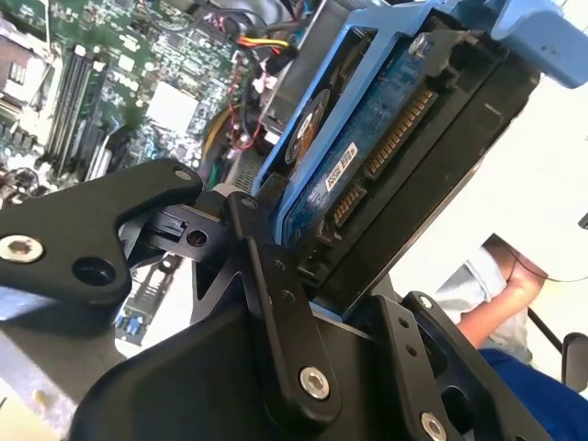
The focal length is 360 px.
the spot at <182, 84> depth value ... 394 millimetres
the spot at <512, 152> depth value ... 461 millimetres
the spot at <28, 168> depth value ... 436 millimetres
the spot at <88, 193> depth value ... 80 millimetres
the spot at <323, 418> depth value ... 59 millimetres
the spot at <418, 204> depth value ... 89 millimetres
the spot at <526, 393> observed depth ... 814 millimetres
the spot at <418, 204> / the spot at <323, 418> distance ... 54 millimetres
